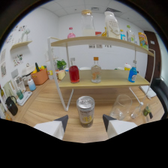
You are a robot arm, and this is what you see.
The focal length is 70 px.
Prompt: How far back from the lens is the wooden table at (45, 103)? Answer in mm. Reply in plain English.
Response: From the lens, the wooden table at (45, 103) is about 380 millimetres away.

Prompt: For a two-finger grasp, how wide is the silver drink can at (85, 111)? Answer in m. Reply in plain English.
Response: The real width of the silver drink can at (85, 111) is roughly 0.048 metres.

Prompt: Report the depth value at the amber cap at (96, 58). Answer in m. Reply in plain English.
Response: In camera coordinates, the amber cap at (96, 58) has a depth of 0.217 metres.

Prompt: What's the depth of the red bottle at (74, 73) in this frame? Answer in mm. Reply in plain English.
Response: Measured from the camera, the red bottle at (74, 73) is 242 millimetres away.

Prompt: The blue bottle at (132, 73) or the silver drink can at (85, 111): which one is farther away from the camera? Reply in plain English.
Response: Depth comparison of the blue bottle at (132, 73) and the silver drink can at (85, 111): the farther is the blue bottle.

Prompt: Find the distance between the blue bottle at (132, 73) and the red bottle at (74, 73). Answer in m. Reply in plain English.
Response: The vector from the blue bottle at (132, 73) to the red bottle at (74, 73) has a length of 0.243 metres.

